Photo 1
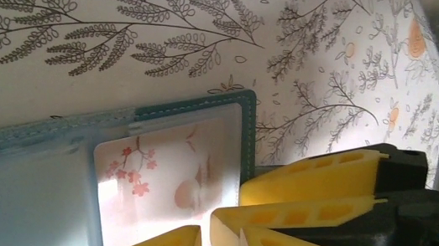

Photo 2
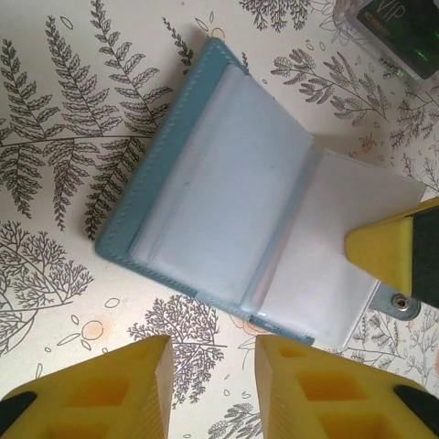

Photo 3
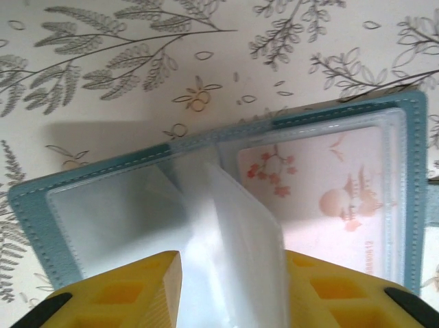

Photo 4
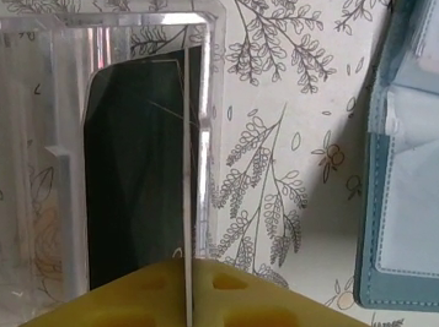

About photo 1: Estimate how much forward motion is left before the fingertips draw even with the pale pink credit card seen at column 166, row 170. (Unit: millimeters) 41
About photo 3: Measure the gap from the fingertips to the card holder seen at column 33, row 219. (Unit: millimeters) 97
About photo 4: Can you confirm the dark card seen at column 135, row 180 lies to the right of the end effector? No
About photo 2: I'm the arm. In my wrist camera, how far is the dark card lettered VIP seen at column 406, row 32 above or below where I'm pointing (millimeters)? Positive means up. 81
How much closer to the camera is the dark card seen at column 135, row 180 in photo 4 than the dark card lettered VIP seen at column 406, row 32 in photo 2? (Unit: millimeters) 76
